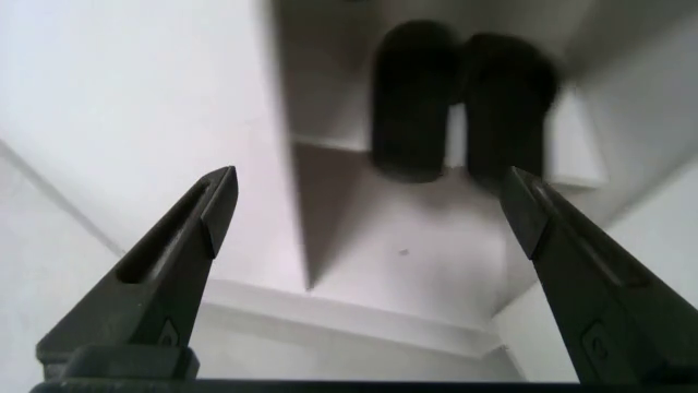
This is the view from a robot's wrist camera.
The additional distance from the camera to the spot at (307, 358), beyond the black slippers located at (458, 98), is 224 millimetres.
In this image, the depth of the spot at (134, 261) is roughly 81 millimetres.
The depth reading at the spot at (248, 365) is 570 millimetres.
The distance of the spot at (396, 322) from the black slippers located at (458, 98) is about 391 millimetres.
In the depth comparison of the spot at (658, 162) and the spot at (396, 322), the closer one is the spot at (658, 162).
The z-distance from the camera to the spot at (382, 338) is 600 millimetres.
